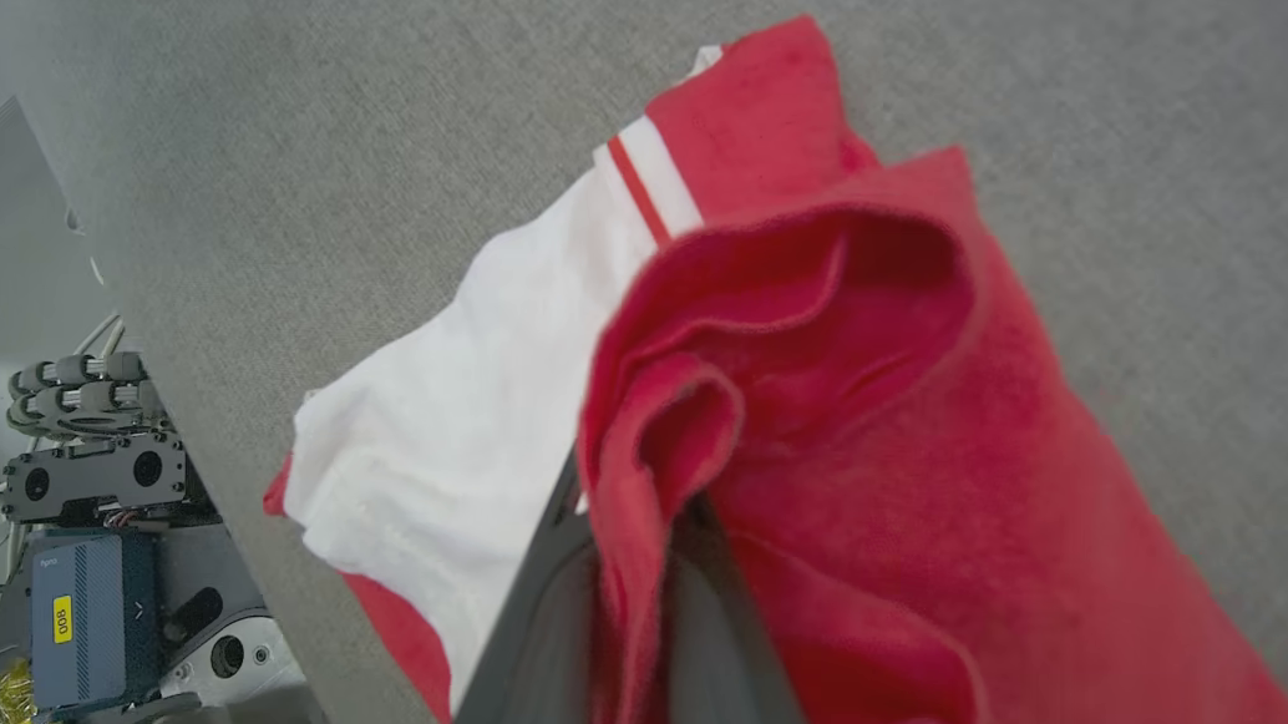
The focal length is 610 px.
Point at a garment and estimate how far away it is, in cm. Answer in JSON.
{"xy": [414, 484], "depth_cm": 14.9}
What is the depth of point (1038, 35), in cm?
14.3
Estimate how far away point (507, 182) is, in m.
0.171
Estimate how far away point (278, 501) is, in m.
0.176
